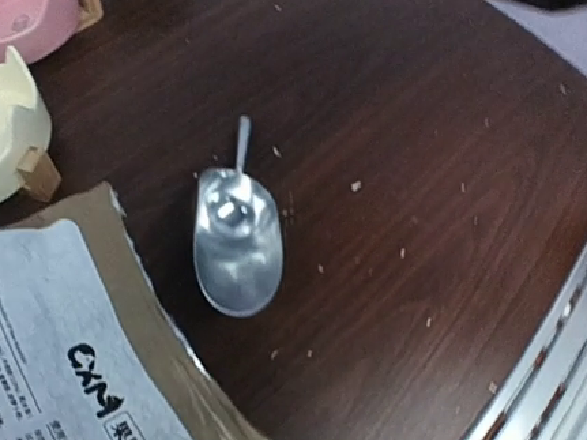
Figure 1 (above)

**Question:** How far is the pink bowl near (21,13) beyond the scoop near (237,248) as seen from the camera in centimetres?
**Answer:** 12.8

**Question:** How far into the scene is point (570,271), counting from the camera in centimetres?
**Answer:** 34.3

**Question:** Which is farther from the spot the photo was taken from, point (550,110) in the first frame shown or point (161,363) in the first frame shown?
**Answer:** point (550,110) in the first frame shown

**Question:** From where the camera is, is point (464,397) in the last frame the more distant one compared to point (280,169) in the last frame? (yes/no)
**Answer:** no

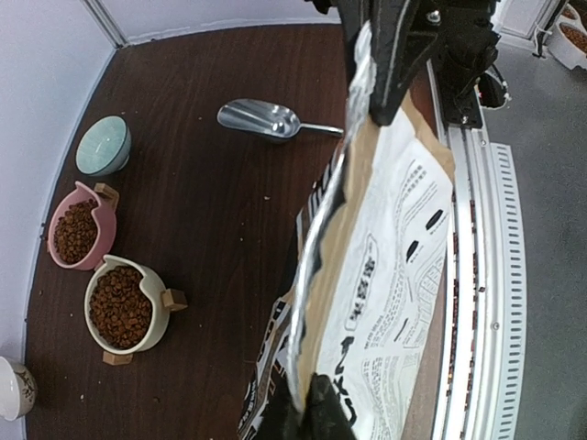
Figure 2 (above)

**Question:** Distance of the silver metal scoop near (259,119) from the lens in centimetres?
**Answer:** 40.4

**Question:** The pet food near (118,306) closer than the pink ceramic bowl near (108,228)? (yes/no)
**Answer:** yes

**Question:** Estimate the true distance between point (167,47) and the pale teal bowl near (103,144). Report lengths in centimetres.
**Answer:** 27.4

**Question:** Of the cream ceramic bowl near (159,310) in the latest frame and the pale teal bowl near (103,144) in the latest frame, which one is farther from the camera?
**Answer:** pale teal bowl

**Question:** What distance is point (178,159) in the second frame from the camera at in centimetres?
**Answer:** 46.1

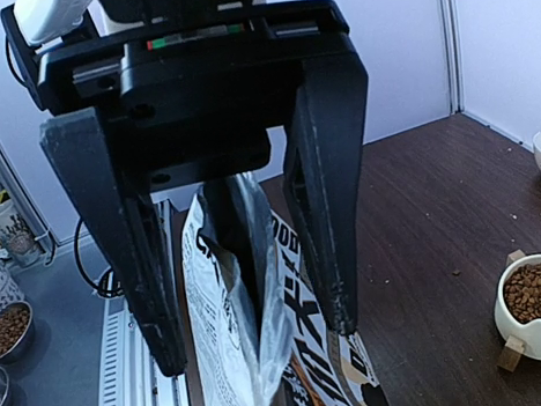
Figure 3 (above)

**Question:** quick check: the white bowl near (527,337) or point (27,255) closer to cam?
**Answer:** white bowl near (527,337)

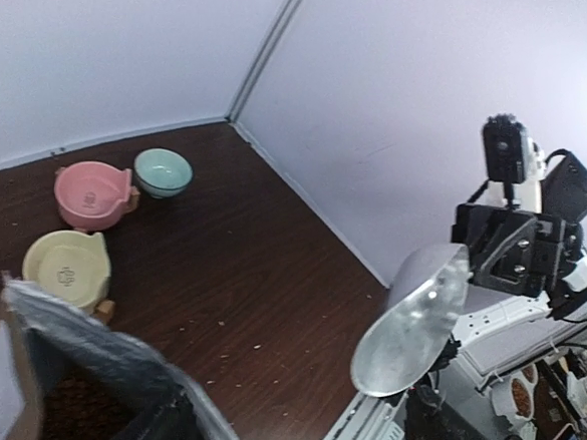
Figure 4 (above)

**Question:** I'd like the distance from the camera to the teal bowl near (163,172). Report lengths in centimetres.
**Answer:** 61.9

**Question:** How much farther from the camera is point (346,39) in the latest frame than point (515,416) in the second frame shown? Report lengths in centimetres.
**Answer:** 40.1

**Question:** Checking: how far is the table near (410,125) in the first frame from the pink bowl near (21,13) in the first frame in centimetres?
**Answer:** 41.2

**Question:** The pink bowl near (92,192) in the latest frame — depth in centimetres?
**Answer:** 51.4

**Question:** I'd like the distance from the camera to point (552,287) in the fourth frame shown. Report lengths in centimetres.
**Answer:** 22.0

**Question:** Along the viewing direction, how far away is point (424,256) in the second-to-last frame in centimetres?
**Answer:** 51.8

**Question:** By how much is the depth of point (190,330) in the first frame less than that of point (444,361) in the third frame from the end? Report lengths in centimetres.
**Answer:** 5.0

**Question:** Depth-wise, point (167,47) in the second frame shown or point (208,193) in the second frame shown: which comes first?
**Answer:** point (208,193) in the second frame shown

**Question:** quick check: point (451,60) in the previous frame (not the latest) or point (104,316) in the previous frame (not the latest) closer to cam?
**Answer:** point (104,316) in the previous frame (not the latest)

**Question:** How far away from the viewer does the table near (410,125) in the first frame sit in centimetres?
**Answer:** 39.5

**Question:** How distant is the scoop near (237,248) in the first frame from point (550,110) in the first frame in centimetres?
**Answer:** 37.9

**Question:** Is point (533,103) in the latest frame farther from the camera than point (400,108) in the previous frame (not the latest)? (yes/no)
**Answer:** no

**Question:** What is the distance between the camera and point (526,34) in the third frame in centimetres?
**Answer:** 58.2

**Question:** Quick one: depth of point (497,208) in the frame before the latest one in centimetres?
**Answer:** 55.3

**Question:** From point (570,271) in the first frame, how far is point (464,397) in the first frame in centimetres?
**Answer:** 15.3

